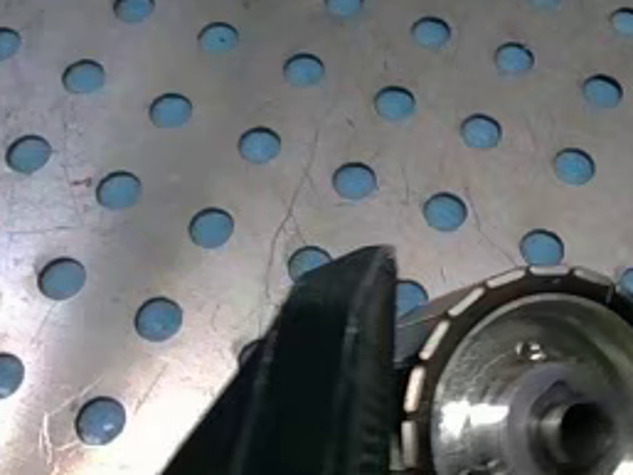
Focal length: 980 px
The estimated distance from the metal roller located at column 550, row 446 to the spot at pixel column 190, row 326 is 5.7 centimeters.
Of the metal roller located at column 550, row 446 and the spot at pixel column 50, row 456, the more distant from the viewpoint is the spot at pixel column 50, row 456.
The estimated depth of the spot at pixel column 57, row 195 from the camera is 14.9 centimeters.
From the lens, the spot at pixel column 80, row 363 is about 13.9 centimeters away.
